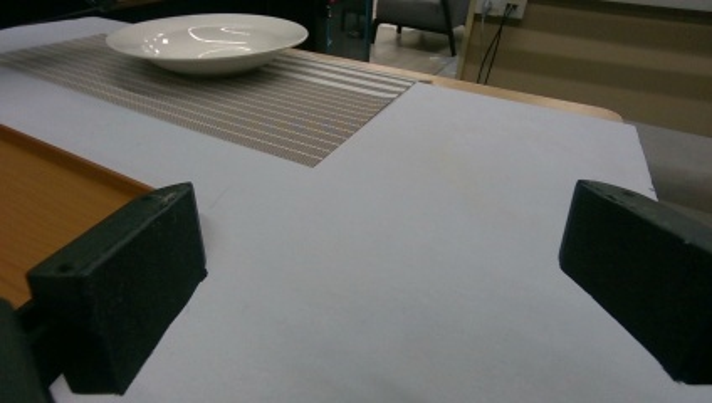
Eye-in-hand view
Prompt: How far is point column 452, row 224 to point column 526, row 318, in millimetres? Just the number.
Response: 67

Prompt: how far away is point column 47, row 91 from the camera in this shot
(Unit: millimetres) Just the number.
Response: 348

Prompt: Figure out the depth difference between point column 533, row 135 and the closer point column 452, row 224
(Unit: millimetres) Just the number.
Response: 98

